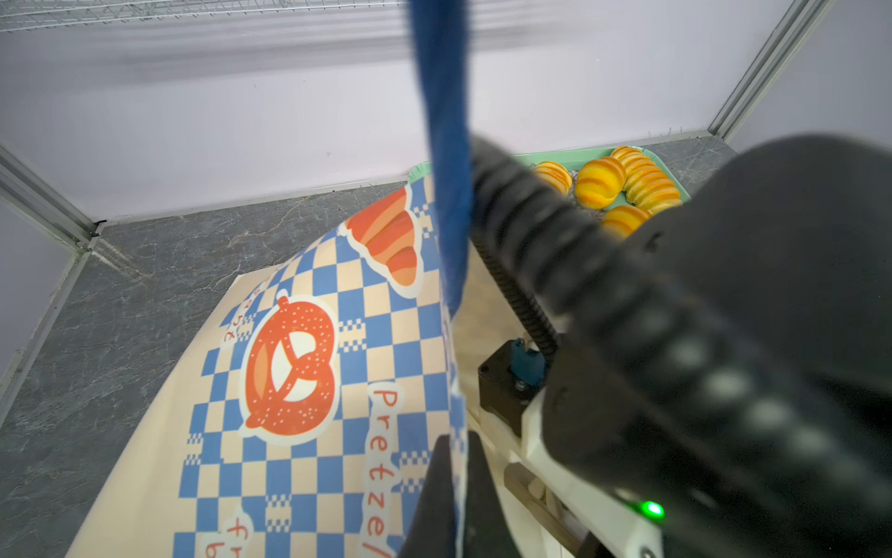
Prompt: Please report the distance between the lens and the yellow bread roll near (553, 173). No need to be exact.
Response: 49 centimeters

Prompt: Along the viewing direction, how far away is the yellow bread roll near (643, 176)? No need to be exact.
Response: 49 centimeters

